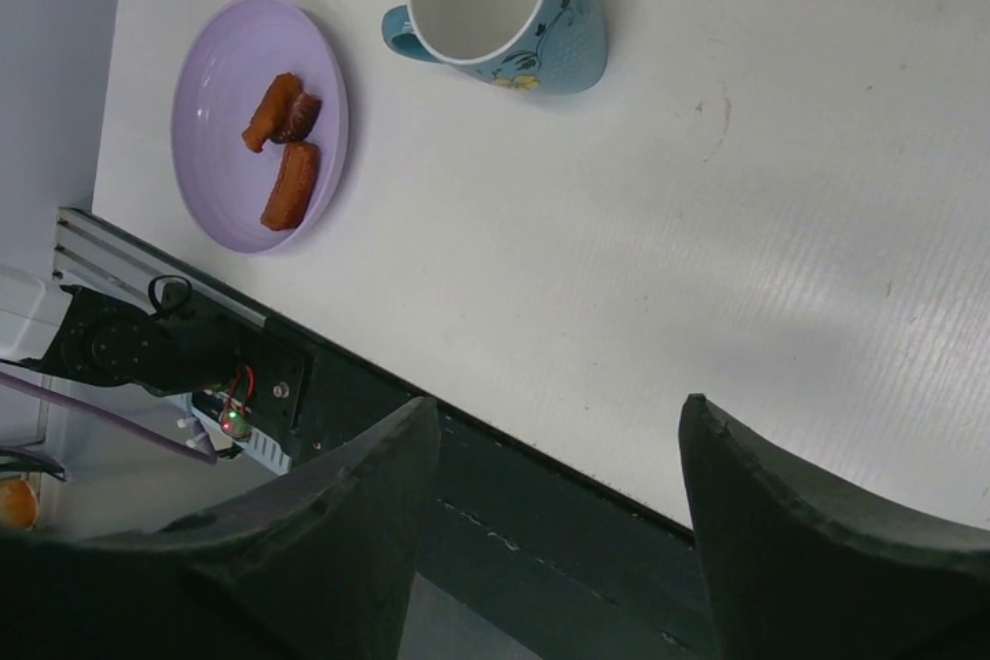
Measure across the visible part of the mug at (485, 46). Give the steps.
Actual size ≈ 12.2 cm
Edges: (389, 46), (607, 46)
Apparent size = 607 − 389 = 218 px
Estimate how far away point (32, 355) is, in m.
0.40
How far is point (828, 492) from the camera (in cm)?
8.5
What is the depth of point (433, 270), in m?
0.42
